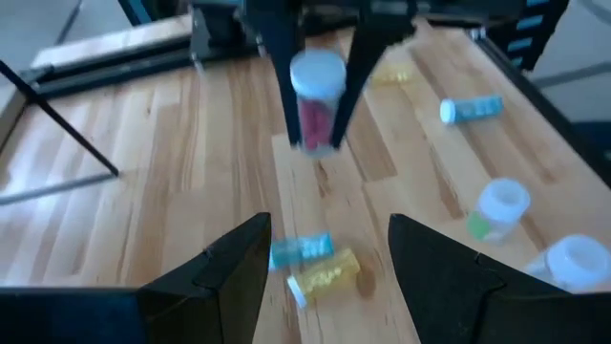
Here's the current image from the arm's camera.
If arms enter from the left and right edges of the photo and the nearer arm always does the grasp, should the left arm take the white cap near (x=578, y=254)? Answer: no
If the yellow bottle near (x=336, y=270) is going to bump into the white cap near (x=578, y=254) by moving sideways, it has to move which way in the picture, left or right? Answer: right
